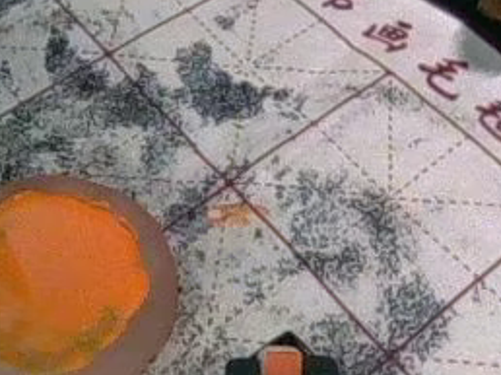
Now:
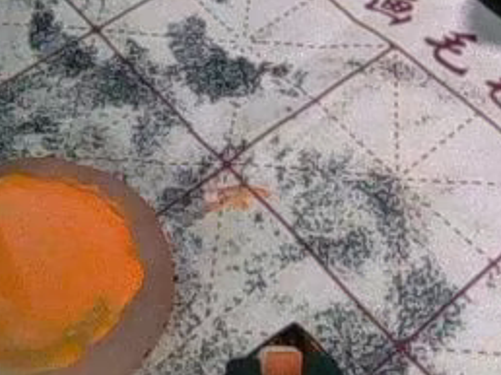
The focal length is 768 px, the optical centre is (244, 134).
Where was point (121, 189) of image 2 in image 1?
[130, 205]
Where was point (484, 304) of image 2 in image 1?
[469, 316]
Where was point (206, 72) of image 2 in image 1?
[212, 96]
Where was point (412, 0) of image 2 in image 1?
[407, 29]
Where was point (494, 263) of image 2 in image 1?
[479, 278]
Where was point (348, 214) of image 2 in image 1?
[343, 231]
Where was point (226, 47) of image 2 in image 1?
[230, 72]
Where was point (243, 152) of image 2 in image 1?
[245, 171]
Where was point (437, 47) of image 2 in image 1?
[430, 73]
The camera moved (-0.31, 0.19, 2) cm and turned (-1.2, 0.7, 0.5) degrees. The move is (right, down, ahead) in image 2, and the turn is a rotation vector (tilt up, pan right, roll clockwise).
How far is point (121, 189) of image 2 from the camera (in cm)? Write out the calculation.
Match in image 1: (130, 205)
Lens distortion: small
Corrected for the turn = (130, 205) rotated by (1.2, -0.7, -0.5) degrees = (121, 190)
Shift in y = 190 - 189 = 1 px, too small to triangulate
Depth ≈ 29.3 cm
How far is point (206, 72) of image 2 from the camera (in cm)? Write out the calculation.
Match in image 1: (212, 96)
Lens distortion: small
Corrected for the turn = (212, 96) rotated by (1.2, -0.7, -0.5) degrees = (202, 80)
Shift in y = 80 - 72 = 8 px, too small to triangulate
Depth ≈ 34.6 cm
